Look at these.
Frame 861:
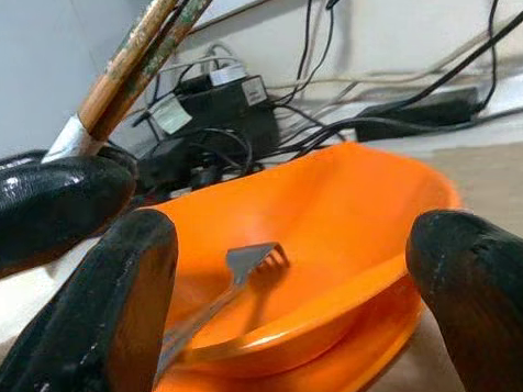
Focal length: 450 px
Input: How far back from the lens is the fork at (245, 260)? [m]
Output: ~0.219m
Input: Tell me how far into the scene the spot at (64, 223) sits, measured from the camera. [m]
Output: ~0.117m
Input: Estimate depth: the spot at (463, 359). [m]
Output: ~0.082m
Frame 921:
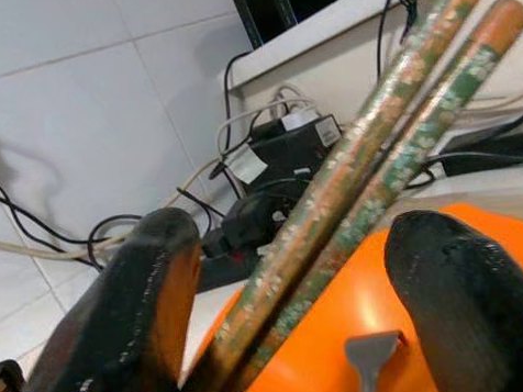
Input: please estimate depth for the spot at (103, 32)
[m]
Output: ~0.676m
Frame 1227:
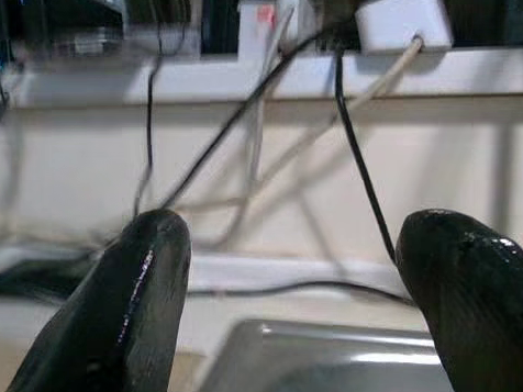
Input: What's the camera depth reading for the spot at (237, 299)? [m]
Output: ~0.451m
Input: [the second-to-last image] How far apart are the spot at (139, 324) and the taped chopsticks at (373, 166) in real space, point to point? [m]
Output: ~0.045m
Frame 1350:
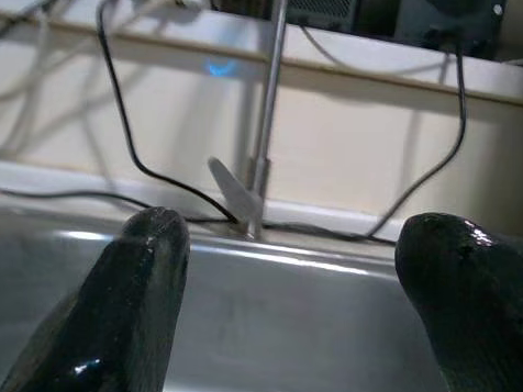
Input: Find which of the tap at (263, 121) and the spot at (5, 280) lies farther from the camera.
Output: the tap at (263, 121)
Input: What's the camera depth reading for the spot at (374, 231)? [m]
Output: ~0.540m
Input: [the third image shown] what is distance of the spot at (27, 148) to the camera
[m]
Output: ~0.503m
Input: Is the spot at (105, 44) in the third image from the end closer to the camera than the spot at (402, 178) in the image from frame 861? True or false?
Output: false
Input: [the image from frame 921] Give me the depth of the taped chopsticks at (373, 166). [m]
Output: ~0.077m
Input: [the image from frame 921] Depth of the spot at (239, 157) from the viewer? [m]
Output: ~0.620m
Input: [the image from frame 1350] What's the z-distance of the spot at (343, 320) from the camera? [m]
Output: ~0.452m
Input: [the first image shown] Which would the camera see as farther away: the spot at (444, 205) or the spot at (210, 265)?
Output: the spot at (210, 265)
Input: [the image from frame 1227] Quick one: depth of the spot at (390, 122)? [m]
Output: ~0.418m
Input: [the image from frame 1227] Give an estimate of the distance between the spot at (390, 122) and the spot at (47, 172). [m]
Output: ~0.375m
